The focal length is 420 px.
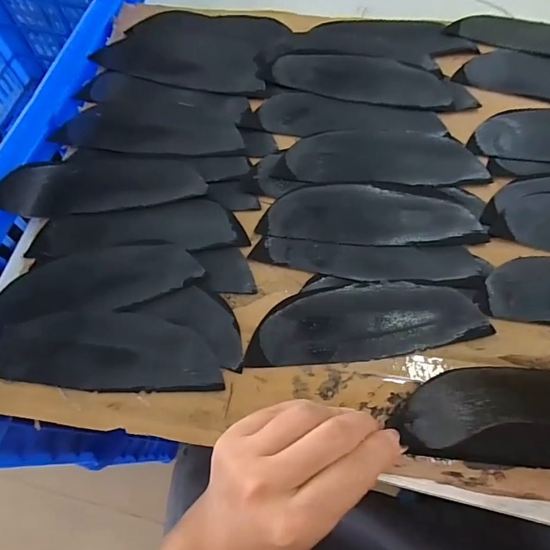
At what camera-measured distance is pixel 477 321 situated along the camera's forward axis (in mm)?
263

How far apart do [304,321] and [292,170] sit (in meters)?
0.112

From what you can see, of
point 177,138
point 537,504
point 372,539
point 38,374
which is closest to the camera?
point 537,504

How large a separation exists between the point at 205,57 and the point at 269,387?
0.267m

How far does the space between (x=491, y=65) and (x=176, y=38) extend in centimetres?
25.8

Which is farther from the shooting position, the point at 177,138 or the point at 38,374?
the point at 177,138

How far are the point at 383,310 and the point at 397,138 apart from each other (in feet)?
0.428

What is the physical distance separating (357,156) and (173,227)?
14.0 cm

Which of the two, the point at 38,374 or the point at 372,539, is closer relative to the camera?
the point at 38,374

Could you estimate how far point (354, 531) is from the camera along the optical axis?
14.09 inches

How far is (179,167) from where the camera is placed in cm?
30.7

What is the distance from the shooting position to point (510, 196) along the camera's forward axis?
0.293 meters

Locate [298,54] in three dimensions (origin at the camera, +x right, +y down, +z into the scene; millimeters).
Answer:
(20, -181, 347)

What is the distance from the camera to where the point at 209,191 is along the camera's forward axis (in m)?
0.301

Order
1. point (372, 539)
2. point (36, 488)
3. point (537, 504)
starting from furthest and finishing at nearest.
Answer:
point (36, 488)
point (372, 539)
point (537, 504)

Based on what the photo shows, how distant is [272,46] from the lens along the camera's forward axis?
34.8 cm

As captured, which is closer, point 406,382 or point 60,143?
point 406,382

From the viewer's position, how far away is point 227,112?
12.82 inches

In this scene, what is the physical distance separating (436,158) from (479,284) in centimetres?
9.6

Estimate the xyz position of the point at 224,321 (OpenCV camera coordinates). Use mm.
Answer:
(-32, 29, 269)

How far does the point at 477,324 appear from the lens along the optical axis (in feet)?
0.862

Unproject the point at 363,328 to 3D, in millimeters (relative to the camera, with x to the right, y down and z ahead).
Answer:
(55, 34, 264)

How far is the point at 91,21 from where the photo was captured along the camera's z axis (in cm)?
35.3
